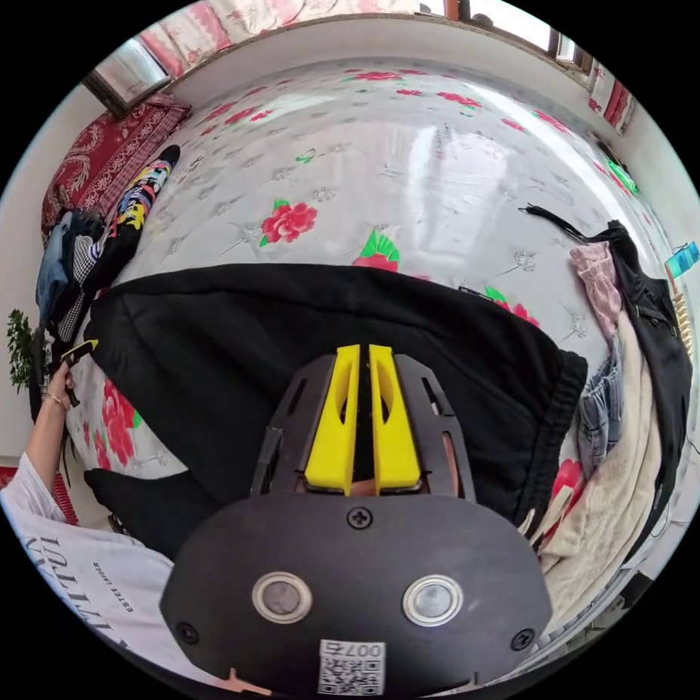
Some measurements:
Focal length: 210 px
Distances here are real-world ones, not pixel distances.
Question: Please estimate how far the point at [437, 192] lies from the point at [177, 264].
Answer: 44.0 cm.

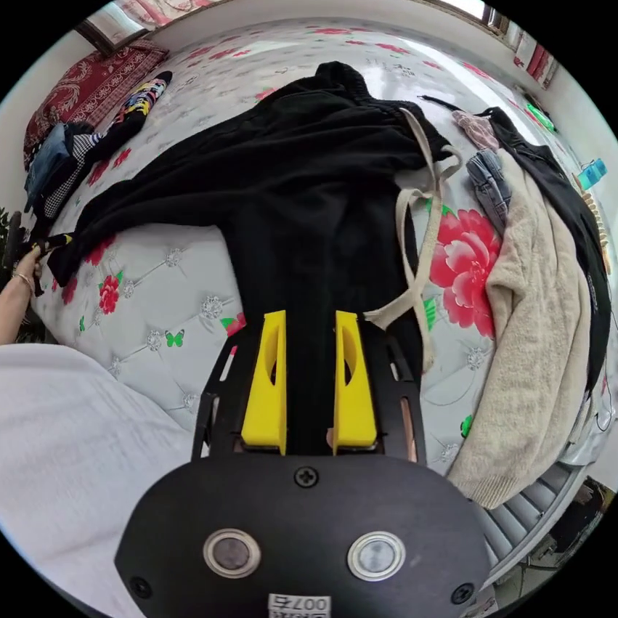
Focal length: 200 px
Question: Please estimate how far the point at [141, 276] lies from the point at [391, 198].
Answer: 41.3 cm.

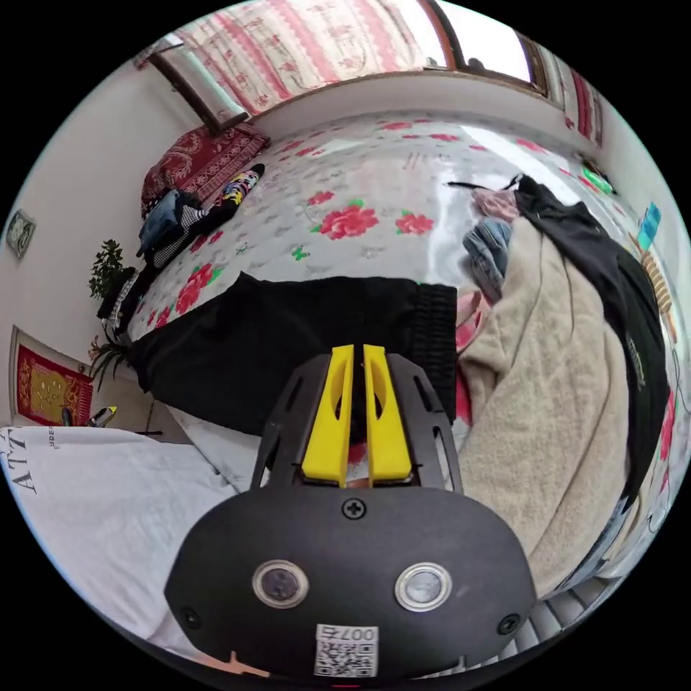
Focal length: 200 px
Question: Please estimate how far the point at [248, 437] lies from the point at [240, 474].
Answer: 7.0 cm.

